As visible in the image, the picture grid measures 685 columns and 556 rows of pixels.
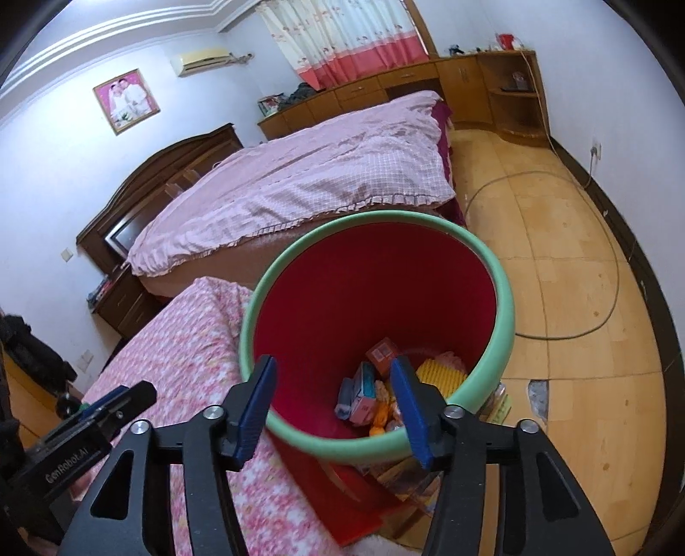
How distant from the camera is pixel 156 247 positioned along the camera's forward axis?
4.246ft

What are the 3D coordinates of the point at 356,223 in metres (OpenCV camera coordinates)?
(0.022, -0.077, 0.287)

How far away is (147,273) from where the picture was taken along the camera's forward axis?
133.1 cm

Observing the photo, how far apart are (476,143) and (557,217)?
4.008 ft

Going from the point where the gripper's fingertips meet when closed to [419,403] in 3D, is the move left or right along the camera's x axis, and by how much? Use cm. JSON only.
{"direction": "right", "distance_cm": 2.7}

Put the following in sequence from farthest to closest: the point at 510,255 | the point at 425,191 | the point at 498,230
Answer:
the point at 498,230, the point at 510,255, the point at 425,191

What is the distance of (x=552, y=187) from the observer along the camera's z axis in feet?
3.373

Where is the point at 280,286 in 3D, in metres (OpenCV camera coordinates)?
(-0.062, -0.007, 0.286)

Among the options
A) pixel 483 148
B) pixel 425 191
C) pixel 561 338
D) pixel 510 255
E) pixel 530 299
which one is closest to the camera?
pixel 425 191

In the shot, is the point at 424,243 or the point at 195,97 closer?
the point at 424,243

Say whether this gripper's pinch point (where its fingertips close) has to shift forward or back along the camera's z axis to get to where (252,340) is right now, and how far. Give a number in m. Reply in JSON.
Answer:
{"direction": "forward", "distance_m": 0.117}

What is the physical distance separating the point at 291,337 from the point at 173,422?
0.172m

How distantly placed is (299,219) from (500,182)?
1.284m

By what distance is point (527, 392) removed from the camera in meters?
0.540

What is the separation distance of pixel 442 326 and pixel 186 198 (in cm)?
205.4

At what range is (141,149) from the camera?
164.4cm

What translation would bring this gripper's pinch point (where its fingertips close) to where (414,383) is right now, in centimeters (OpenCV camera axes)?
(2.8, -0.3, -3.7)

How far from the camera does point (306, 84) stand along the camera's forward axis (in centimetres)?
237.1

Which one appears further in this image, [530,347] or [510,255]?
[510,255]

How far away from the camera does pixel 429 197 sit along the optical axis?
1.702 ft

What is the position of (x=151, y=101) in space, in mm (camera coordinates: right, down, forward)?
(-1808, -1877, 1579)

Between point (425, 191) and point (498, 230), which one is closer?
point (425, 191)

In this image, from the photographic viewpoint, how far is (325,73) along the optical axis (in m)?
2.266

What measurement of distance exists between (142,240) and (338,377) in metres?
1.888

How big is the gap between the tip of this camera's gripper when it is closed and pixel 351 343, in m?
0.254

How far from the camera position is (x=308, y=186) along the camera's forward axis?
27.22 inches

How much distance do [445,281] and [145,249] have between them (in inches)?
70.20
